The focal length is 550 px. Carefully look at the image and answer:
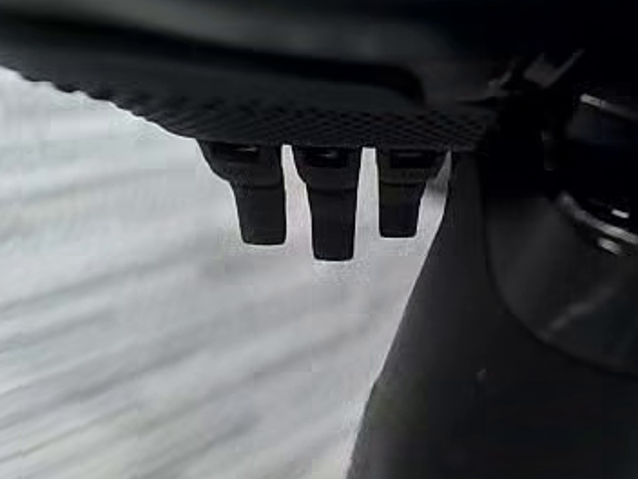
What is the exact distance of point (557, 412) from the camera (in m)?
0.071

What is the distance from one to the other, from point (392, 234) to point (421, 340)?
0.210ft

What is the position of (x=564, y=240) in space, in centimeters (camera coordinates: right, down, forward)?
(3.0, 0.0, 6.4)

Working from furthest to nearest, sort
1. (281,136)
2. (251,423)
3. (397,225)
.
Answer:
(251,423), (397,225), (281,136)

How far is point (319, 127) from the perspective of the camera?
79 mm

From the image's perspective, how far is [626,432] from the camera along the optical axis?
0.226ft

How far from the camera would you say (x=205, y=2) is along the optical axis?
0.185ft

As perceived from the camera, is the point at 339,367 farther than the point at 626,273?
Yes

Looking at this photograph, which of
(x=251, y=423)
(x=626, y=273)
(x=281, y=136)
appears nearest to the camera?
(x=626, y=273)

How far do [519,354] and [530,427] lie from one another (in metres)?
0.011

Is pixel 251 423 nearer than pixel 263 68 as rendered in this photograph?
No

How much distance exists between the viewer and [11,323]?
608mm

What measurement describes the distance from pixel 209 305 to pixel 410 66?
1.962 ft

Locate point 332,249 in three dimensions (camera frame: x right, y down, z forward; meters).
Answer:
(0.004, 0.003, 0.163)

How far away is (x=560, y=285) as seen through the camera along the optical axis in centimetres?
6.6

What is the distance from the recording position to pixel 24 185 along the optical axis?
69.5cm

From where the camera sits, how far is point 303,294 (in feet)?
2.158

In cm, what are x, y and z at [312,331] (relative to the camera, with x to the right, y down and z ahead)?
(-0.6, 10.6, 63.5)

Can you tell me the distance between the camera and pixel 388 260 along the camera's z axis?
27.36 inches

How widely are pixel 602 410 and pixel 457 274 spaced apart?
0.027 meters

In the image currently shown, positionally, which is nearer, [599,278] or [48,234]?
[599,278]

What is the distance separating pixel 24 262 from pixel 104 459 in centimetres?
23.7
